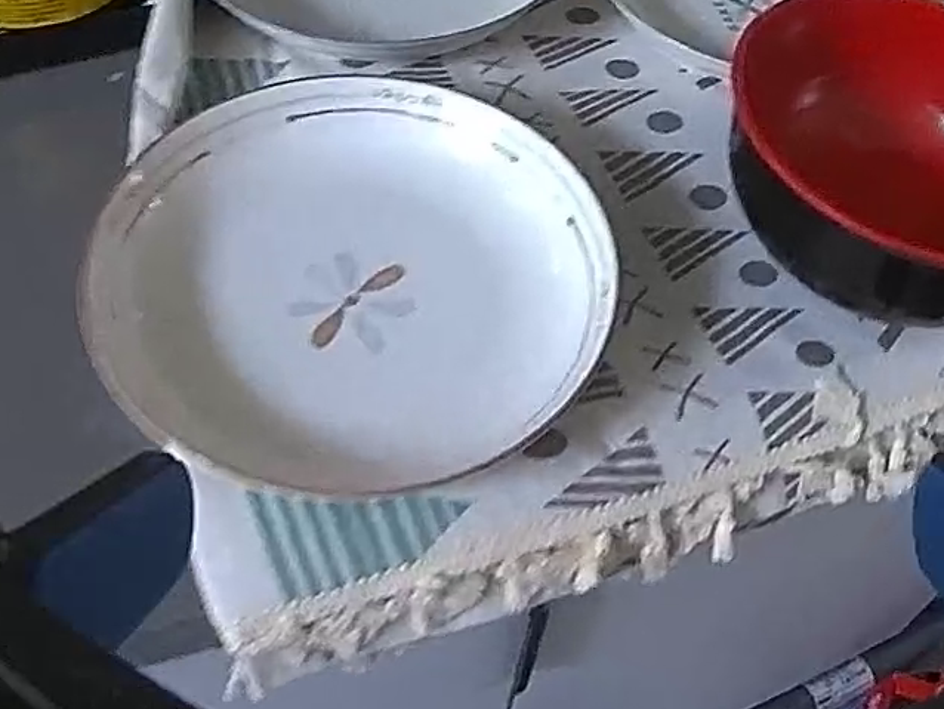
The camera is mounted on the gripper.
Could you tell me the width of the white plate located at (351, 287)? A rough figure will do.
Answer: About 0.20 m
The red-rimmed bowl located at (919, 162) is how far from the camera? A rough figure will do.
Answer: About 0.50 m
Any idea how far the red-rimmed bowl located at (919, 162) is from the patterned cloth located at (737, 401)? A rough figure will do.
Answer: About 0.16 m
